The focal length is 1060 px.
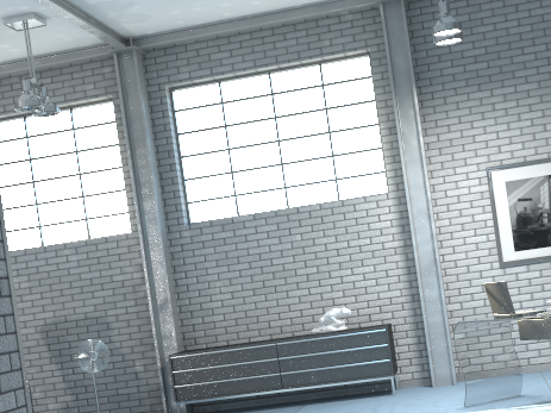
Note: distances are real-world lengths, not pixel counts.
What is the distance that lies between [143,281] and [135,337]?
0.61 metres

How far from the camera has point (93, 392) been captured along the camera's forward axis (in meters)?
11.4

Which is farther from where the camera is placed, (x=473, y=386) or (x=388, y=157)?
(x=388, y=157)

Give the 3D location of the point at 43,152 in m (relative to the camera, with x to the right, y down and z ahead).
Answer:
(-2.57, -0.59, 11.83)

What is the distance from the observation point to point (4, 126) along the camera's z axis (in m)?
11.9

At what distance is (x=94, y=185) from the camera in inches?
460

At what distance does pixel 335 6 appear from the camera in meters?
10.9

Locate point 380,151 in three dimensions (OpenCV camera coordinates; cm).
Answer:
(109, -57, 1111)

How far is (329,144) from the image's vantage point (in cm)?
1123

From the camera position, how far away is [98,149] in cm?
1171

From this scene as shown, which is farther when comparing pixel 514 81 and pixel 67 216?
pixel 67 216

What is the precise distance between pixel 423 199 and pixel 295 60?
6.53ft

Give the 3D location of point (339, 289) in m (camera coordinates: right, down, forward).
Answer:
(0.67, 0.87, 10.92)

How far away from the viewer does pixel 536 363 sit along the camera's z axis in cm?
1051

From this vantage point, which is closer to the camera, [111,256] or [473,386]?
[473,386]

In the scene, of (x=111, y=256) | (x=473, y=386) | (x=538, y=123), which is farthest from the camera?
(x=111, y=256)

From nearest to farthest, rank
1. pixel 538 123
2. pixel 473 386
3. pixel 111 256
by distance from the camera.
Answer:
pixel 473 386, pixel 538 123, pixel 111 256

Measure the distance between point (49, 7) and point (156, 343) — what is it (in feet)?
11.8

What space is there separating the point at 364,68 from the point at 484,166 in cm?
164

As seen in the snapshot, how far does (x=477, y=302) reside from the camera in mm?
10643

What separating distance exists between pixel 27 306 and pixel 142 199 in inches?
71.2

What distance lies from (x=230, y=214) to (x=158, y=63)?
1769mm

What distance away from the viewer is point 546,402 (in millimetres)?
8232
